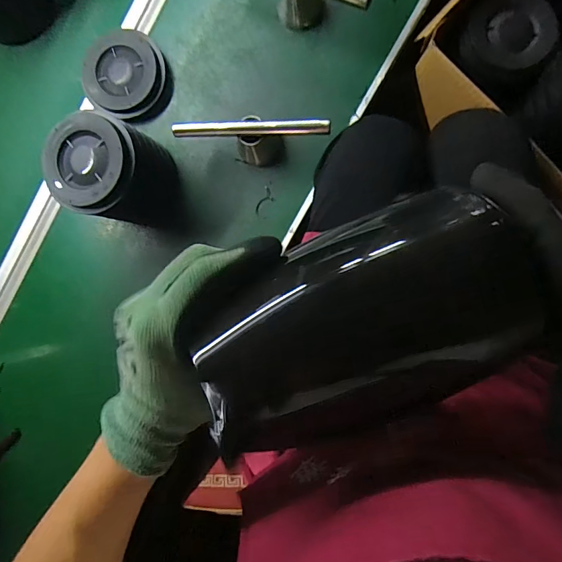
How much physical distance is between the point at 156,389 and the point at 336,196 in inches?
13.37

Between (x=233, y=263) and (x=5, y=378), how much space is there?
2.027ft

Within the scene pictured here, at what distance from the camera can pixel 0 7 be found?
0.608m

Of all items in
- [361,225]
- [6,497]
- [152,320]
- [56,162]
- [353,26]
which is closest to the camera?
[152,320]

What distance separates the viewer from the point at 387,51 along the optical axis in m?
0.554

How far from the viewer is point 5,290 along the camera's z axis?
2.098ft

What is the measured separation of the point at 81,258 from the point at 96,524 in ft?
1.505

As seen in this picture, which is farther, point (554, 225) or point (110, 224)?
point (110, 224)

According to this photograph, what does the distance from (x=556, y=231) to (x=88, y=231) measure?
58.8cm

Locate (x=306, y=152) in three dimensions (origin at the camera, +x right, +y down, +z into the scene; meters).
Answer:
(0.035, -0.181, 0.578)

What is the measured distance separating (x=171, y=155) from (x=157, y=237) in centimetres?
12.1

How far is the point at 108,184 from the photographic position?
0.482 meters

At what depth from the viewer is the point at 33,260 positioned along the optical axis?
0.638 meters

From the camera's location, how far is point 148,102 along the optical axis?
1.916 ft

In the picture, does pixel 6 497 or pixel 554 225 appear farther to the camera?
pixel 6 497

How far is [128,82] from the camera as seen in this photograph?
0.582 metres

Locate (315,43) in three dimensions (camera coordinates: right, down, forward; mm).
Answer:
(48, -334, 576)

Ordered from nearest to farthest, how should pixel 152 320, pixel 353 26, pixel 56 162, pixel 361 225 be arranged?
pixel 152 320 → pixel 361 225 → pixel 56 162 → pixel 353 26

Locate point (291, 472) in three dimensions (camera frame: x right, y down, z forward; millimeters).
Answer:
(8, 148, 316)

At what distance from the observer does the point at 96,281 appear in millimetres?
631

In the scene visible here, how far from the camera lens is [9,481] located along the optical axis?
0.668 meters

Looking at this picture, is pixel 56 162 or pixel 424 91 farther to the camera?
pixel 424 91

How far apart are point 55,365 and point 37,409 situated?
82 millimetres
